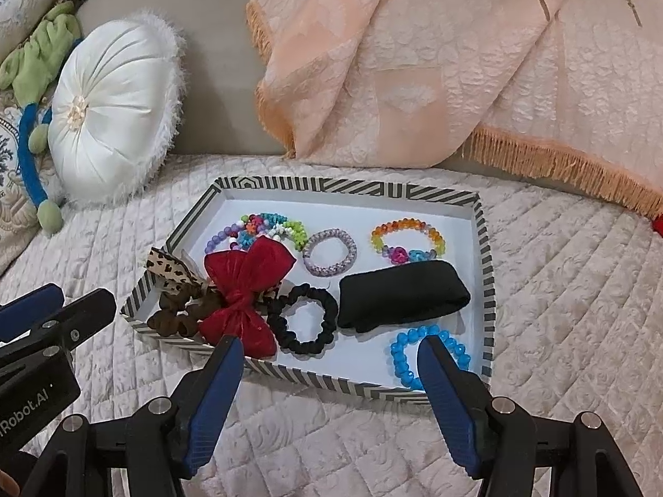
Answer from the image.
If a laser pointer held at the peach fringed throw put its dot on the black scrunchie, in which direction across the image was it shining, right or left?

Left.

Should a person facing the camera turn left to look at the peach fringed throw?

Yes.

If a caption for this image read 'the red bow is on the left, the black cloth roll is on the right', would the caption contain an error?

No.

